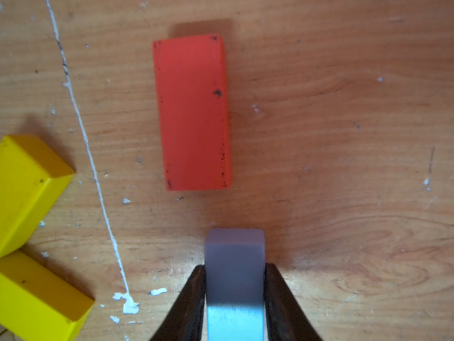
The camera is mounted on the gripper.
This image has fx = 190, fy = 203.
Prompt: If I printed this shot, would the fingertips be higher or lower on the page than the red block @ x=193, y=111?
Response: lower

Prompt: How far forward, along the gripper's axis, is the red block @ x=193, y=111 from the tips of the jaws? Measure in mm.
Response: 22

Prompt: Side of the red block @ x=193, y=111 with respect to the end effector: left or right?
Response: left

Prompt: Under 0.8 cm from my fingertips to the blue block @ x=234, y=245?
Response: no

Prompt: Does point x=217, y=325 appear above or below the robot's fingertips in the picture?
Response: below

